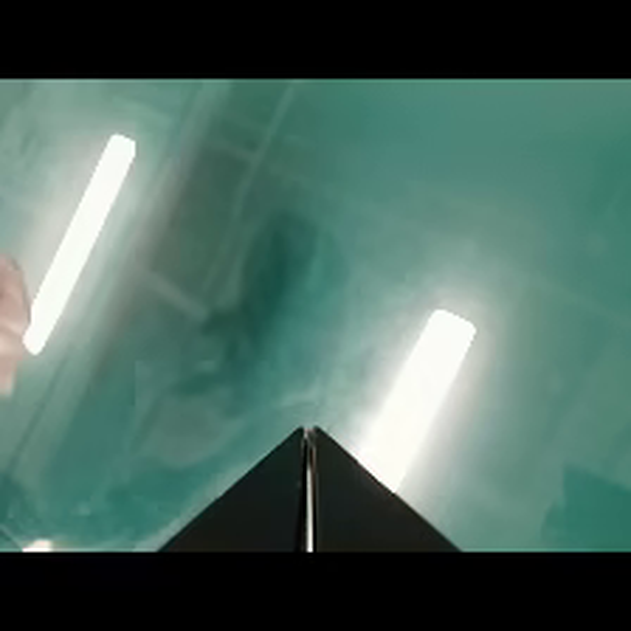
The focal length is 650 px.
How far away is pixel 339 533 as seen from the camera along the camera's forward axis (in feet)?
0.367

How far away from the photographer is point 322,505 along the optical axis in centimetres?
12.5

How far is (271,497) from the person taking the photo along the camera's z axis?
0.405 feet

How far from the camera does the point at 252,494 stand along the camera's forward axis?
12.5 cm

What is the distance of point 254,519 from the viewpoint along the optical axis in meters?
0.114

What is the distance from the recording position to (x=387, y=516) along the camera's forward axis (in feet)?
0.378
